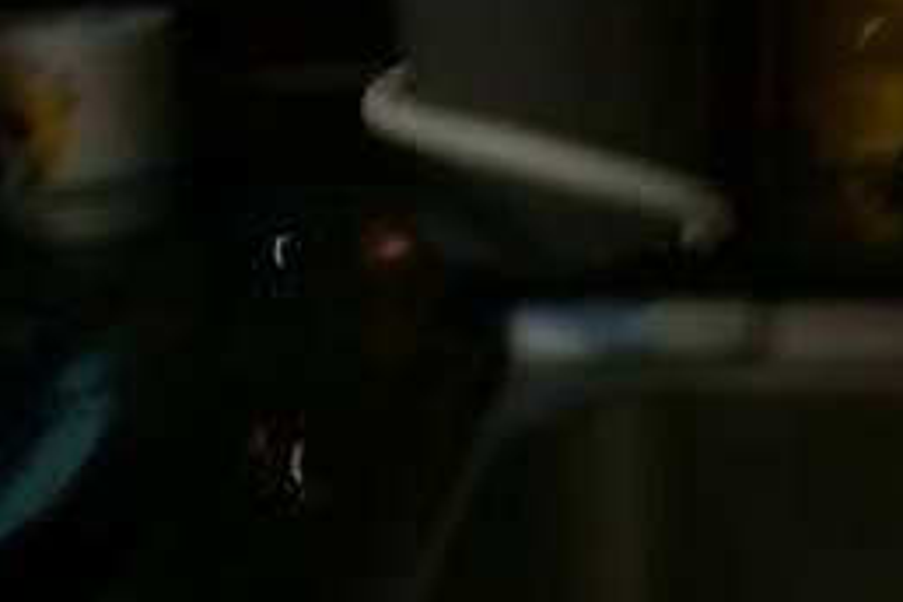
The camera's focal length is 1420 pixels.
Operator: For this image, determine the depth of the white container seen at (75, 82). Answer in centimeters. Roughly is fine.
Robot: Around 52cm.
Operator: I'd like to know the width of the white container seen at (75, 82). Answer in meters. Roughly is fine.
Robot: The white container seen at (75, 82): about 0.06m.
